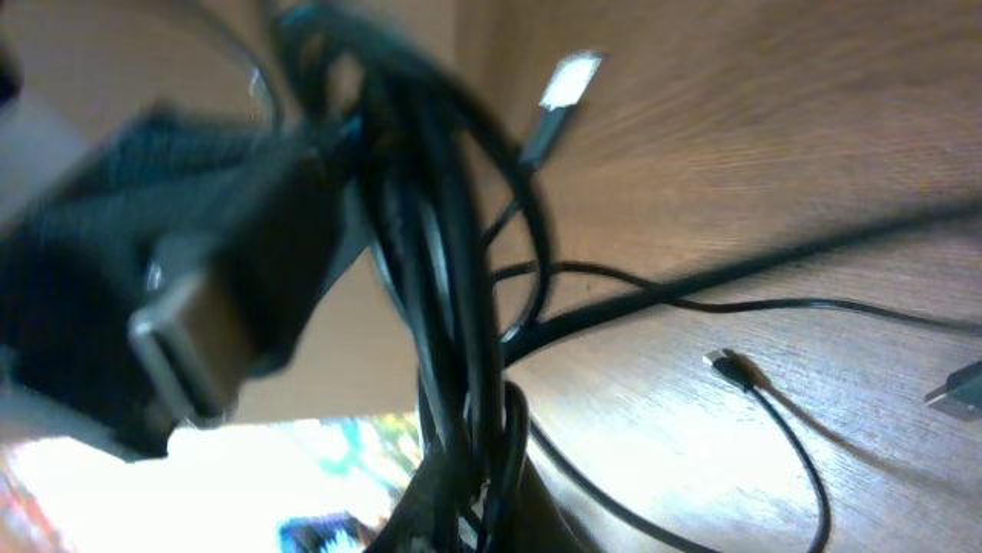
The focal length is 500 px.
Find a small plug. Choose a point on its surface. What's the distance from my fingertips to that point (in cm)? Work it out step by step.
Where the fingertips would meet: pixel (485, 458), depth: about 9.5 cm
Small plug: pixel (721, 360), depth: about 25.9 cm
Forward = object depth - fingertip depth = 25.9 - 9.5 = 16.4 cm
Right of the fingertips: about 12.3 cm
Down from the fingertips: about 1.0 cm
Straight-line distance = sqrt(forward^2 + right^2 + down^2) = sqrt(16.4^2 + 12.3^2 + 1.0^2) = 20.5 cm
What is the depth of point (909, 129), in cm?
17.0
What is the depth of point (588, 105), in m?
0.39
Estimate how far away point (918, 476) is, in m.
0.17
